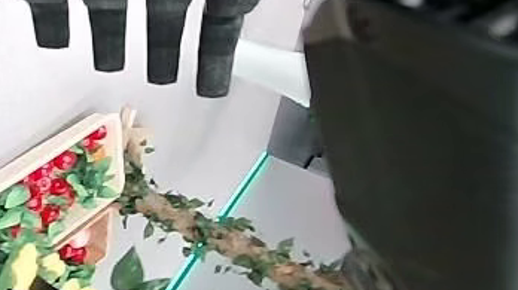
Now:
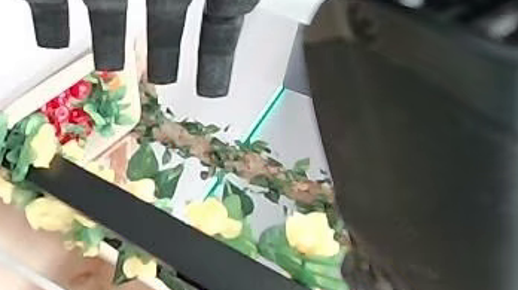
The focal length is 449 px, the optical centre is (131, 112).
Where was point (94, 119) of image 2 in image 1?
[76, 190]
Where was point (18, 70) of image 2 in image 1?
[4, 136]
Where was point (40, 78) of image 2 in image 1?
[25, 148]
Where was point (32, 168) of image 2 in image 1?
out of view
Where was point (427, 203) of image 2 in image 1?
on the gripper
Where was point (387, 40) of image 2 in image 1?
on the gripper
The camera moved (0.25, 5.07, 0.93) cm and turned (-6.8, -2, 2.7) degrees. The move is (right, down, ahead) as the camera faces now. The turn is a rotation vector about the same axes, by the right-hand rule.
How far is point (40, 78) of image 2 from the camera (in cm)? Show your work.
In image 1: (25, 148)
Lens distortion: small
With the camera's turn undone = (25, 148) rotated by (6.8, 2, -2.7) degrees = (42, 99)
Parallax in y = 99 - 78 = 21 px
Pixels from centre = 99 - 112 = -13 px
Depth = (focal length × move down - pixels from centre × move ahead) / parallax = (449 × 5.07 - (-13) × 0.93) / 21 = (2276.43 - (-12.09)) / 21 = 2288.52 / 21 = 109.0 cm
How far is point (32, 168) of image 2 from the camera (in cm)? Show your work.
In image 1: out of view, so can't triangulate
Depth by eye ≈ 32.8 cm
